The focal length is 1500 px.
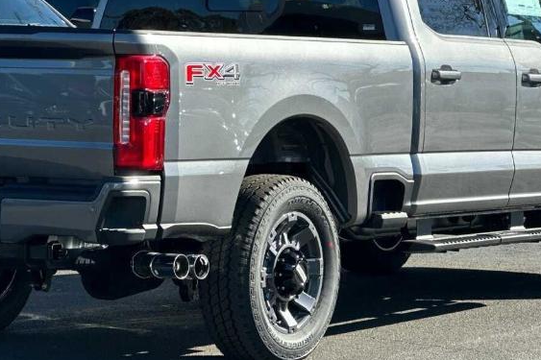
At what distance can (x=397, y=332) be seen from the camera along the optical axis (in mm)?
8107

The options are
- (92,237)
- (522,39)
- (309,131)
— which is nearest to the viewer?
(92,237)

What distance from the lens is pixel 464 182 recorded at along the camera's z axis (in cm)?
809

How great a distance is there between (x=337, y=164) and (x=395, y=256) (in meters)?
2.92

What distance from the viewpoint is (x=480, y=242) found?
8150 mm

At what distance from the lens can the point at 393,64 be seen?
24.8ft

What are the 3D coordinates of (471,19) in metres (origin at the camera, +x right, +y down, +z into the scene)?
(1.12, -0.89, 8.39)

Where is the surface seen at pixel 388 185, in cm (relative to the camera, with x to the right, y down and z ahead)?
(61, 3, 774)

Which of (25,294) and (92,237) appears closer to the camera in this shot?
(92,237)

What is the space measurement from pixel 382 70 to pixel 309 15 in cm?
70

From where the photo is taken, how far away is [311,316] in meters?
7.23

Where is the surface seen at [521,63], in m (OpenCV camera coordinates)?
(1.41, -0.66, 8.52)

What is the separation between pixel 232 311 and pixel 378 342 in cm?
130

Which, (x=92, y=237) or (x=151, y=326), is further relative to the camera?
(x=151, y=326)

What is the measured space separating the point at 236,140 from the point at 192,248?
0.59 meters

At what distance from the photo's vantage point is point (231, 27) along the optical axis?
323 inches

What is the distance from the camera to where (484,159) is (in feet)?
27.0

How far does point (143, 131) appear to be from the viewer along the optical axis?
618 centimetres

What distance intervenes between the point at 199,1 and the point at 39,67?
215 centimetres

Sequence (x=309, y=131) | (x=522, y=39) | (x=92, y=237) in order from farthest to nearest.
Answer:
(x=522, y=39)
(x=309, y=131)
(x=92, y=237)

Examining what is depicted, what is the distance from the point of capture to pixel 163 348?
7.62 meters

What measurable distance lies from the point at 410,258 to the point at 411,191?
3.66m
